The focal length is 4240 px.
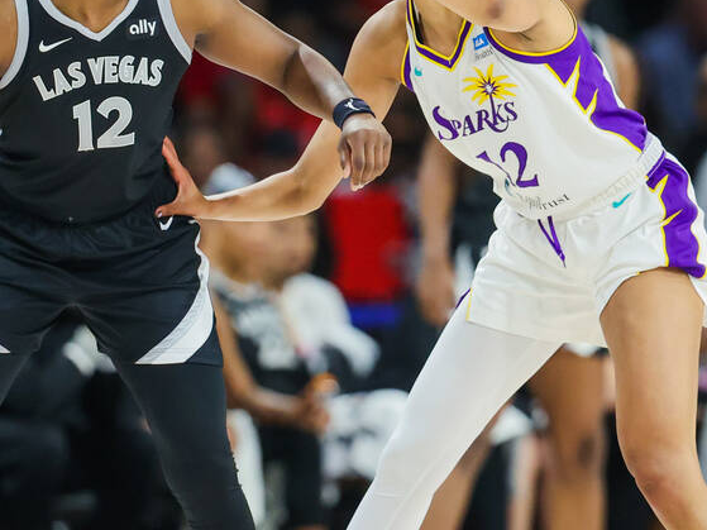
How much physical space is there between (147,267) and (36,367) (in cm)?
657

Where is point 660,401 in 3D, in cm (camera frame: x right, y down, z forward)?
(68, 30, 937)

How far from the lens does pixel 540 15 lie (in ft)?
31.6

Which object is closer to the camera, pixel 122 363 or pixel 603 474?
pixel 122 363

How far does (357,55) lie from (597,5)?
409 inches

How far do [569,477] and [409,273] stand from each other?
17.0ft

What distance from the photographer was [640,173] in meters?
10.0

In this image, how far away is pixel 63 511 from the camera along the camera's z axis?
1611 centimetres

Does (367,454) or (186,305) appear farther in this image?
(367,454)

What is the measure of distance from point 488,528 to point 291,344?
1.25 metres

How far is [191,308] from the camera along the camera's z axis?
934 cm

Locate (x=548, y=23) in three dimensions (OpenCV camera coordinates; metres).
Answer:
(0.45, -0.55, 9.70)

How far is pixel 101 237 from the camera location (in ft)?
30.4

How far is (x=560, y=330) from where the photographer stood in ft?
33.1

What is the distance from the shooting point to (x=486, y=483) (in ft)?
56.8

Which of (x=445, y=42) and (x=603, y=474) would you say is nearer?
(x=445, y=42)

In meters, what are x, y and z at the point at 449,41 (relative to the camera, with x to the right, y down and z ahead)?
(0.22, -0.52, 9.83)

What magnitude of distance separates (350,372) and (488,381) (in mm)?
7825

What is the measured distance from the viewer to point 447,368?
1012 cm

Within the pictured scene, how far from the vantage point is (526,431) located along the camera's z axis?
56.9 feet

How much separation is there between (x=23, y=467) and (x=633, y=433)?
251 inches
